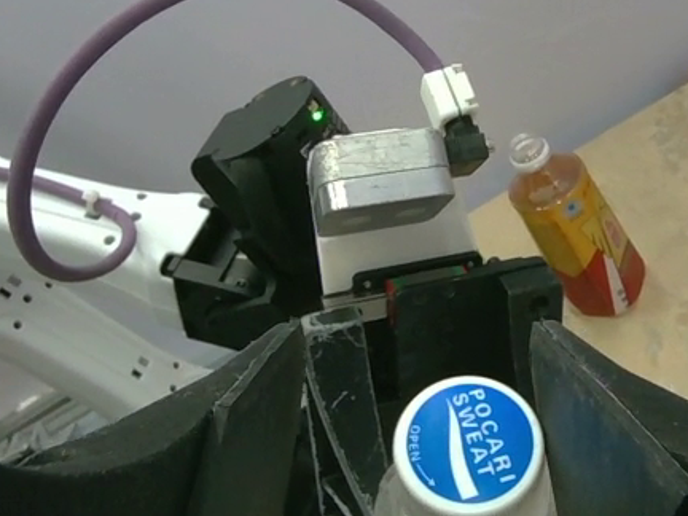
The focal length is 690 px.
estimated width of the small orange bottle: 6.4 centimeters
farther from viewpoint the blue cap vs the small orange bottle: the small orange bottle
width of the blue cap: 2.7 centimeters
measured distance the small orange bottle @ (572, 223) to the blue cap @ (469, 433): 41.6 centimeters
